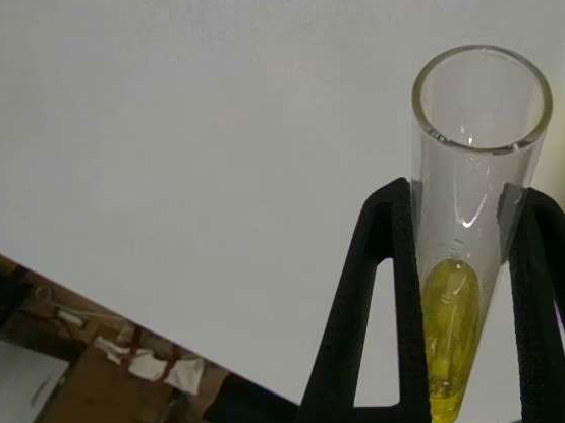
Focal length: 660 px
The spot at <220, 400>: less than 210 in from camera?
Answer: yep
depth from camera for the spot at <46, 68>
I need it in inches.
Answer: 12.1 in
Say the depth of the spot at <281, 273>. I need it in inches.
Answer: 14.2 in
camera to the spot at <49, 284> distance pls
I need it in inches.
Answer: 95.4 in
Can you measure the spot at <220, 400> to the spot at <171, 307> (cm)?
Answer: 191.5 cm
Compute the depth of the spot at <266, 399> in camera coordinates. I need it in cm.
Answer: 226.8 cm
